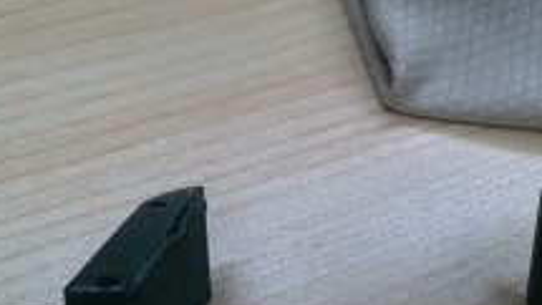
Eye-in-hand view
further back: the surface at (447, 215) or the surface at (278, 79): surface at (278, 79)
deeper of the surface at (160, 220) and the surface at (99, 212): surface at (99, 212)
the surface at (54, 238) depth estimate (m): 0.116
the surface at (293, 268) camera depth (m): 0.108
depth at the surface at (240, 56) (m): 0.143
estimated 3D distance, the surface at (160, 220) to the surface at (54, 238) (m): 0.047
